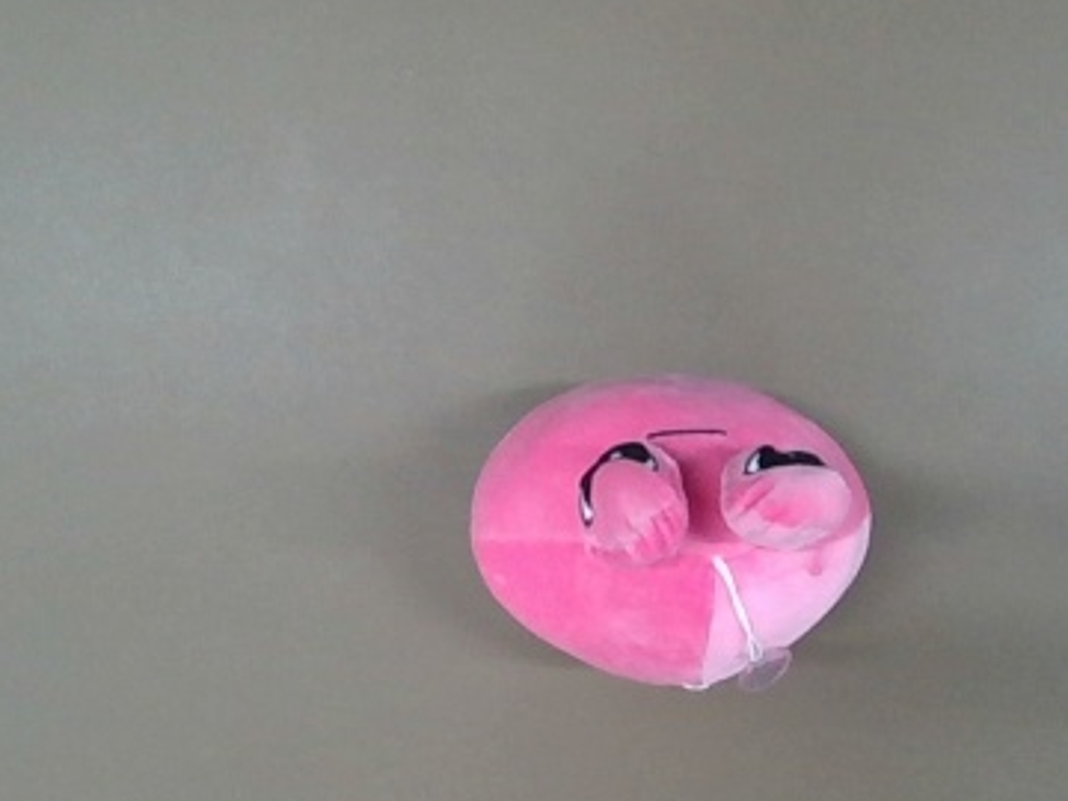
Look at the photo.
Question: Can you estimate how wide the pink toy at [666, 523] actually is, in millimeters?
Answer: It's about 171 millimeters across.

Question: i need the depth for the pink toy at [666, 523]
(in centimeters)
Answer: Looks like 44.0 centimeters.

